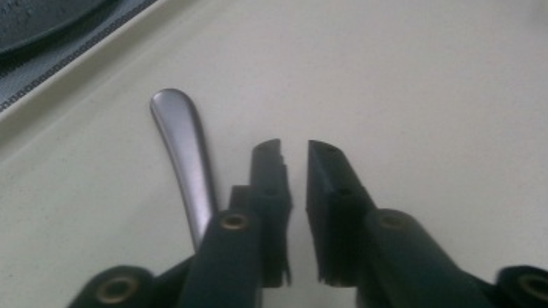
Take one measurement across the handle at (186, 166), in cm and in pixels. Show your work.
Actual size ≈ 1.4 cm
Edges: (174, 171), (207, 160)
Apparent size = sqrt((207 - 174)^2 + (171 - 160)^2) = 35 px
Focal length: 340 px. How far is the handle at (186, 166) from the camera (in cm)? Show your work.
Depth = focal length * actual size / apparent size = 340 * 1.4 / 35 = 13.6 cm
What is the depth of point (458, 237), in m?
0.14
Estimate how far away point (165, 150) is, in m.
0.14
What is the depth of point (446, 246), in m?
0.14
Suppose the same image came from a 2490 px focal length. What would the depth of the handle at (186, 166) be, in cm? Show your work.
Depth = focal length * actual size / apparent size = 2490 * 1.4 / 35 = 99.6 cm
